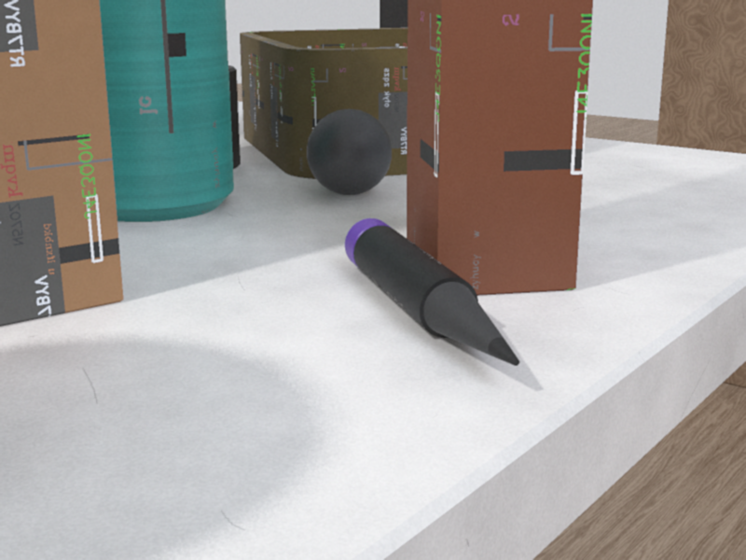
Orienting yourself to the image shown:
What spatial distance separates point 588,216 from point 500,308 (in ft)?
0.364

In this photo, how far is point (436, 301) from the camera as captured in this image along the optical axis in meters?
0.233

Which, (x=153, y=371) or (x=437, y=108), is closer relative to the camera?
(x=153, y=371)

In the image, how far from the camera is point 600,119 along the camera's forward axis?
4.984 m

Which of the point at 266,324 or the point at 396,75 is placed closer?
the point at 266,324

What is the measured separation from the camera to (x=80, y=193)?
254 mm

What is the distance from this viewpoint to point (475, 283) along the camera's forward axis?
0.271 metres

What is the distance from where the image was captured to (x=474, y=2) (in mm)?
248

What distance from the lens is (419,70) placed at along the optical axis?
27.8cm

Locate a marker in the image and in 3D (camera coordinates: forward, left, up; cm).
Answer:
[424,287], at (23.8, -1.2, -0.2)

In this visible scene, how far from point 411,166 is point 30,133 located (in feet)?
0.356

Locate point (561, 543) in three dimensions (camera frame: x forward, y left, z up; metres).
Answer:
(1.314, -0.249, -0.347)

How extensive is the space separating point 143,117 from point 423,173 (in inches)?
4.38

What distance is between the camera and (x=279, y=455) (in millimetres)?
184

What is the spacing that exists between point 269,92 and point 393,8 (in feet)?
9.068

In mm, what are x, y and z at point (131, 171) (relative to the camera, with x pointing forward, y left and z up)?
(342, 83, 37)

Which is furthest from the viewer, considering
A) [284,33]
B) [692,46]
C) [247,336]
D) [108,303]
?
[692,46]

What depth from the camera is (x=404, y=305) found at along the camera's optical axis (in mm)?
249
